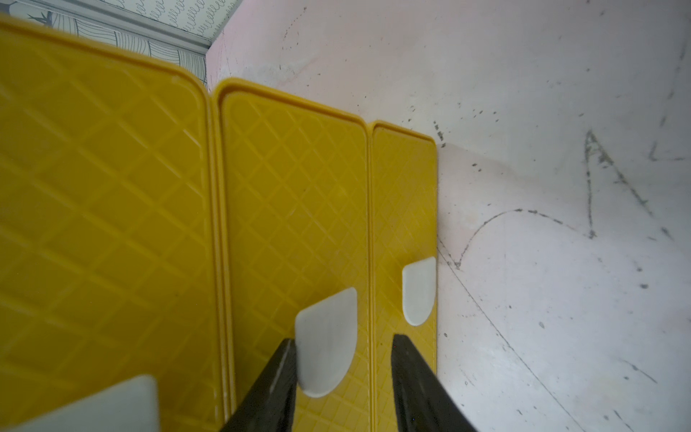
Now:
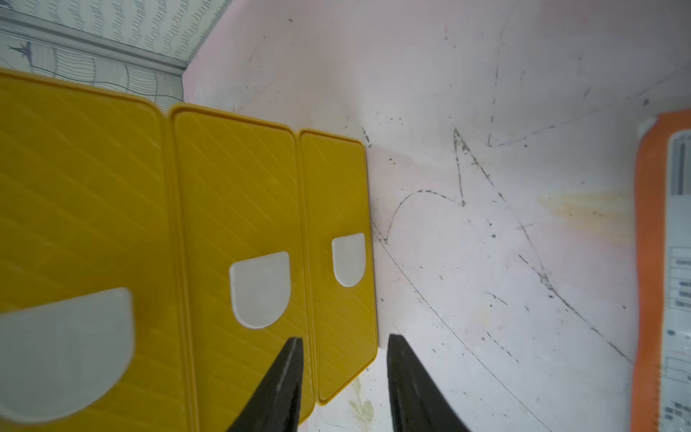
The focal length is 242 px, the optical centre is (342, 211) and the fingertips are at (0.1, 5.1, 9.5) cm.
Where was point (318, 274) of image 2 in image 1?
[382, 310]
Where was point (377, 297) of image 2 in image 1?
[439, 331]
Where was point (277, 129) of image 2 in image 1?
[349, 121]
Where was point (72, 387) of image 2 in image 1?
out of view
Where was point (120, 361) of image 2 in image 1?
out of view
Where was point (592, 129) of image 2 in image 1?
out of view
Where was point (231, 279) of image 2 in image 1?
[296, 334]
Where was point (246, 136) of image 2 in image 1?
[313, 131]
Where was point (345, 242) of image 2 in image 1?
[416, 270]
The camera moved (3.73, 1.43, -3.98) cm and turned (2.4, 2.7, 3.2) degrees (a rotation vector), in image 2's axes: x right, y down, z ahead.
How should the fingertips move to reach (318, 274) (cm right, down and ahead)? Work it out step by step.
Match in image 1: (382, 310)
Lens distortion: small
Without the rotation = (382, 310) rotated by (-2.4, -2.7, -3.2) degrees = (377, 319)
Shift in x = 377 - 318 = 59 px
Pixels from centre = 377 - 342 = 35 px
Depth = (focal length * move right - pixels from centre * move ahead) / shift = (242 * 3.73 - 35 * (-3.98)) / 59 = (902.66 - (-139.3)) / 59 = 1041.96 / 59 = 17.7 cm
Right of the camera ~ -1.7 cm
Down from the camera ~ 4.2 cm
From the fingertips = (right, down, depth) - fingertips = (-1.7, 4.2, 17.7) - (0.1, 5.1, 9.5) = (-1.8, -0.9, 8.2) cm
Would the fingertips close on that exact spot? no
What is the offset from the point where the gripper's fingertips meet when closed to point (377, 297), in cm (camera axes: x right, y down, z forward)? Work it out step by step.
Match in image 1: (439, 331)
Lens distortion: small
Without the rotation = (439, 331) rotated by (-2.4, -2.7, -3.2) degrees = (435, 336)
Shift in x = 435 - 377 = 58 px
Pixels from centre = 435 - 342 = 93 px
Depth = (focal length * move right - pixels from centre * move ahead) / shift = (242 * 3.73 - 93 * (-3.98)) / 58 = (902.66 - (-370.14)) / 58 = 1272.8 / 58 = 21.9 cm
Right of the camera ~ 3.2 cm
Down from the camera ~ 7.2 cm
From the fingertips = (right, down, depth) - fingertips = (3.2, 7.2, 21.9) - (0.1, 5.1, 9.5) = (3.1, 2.1, 12.4) cm
Would the fingertips close on that exact spot? no
